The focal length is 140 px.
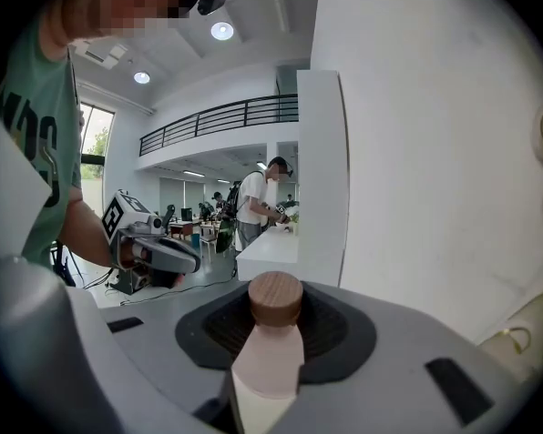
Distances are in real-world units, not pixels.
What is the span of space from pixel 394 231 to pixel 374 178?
0.20m

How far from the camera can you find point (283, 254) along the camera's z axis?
2.847 feet

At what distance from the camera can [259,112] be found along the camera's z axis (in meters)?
2.96

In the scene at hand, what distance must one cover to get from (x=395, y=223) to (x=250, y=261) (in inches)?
28.64

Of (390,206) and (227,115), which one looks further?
(227,115)

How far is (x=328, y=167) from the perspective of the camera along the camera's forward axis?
2.101 feet

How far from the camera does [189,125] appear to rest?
3.38 metres

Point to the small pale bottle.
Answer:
(270, 369)

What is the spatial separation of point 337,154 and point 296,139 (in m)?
2.49

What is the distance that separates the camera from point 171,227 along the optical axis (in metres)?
3.81

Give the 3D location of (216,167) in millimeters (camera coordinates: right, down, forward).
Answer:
(-2239, -1997, 5209)

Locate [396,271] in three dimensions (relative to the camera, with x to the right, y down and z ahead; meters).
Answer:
(0.311, 0.137, 0.257)

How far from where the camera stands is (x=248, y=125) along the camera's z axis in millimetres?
3006

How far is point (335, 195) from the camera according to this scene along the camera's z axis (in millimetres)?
650

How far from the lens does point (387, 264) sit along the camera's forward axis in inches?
11.84

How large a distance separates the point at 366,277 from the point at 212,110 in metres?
4.70

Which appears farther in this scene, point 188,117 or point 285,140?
point 188,117

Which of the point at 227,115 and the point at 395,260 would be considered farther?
the point at 227,115
